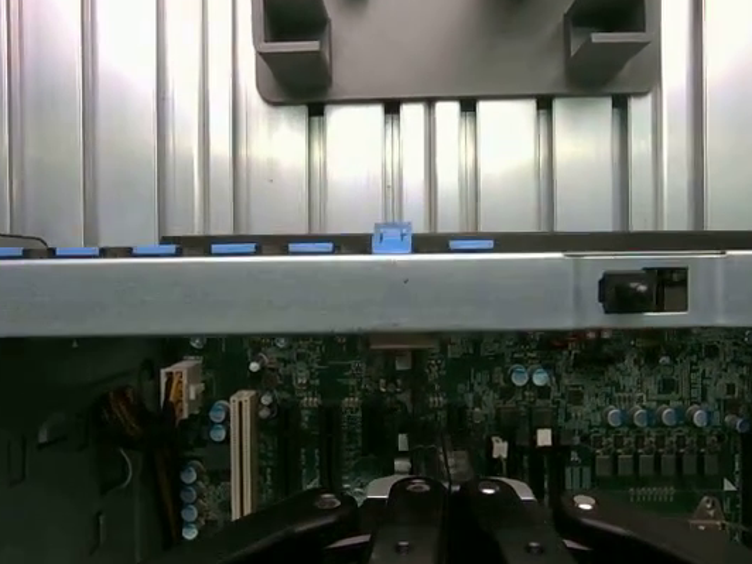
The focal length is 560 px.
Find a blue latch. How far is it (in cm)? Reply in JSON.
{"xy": [390, 235], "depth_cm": 15.7}
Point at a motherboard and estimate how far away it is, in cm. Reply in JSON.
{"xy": [639, 414], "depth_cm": 26.2}
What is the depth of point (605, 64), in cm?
27.1
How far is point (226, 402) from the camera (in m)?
0.271
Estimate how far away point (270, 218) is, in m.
0.292
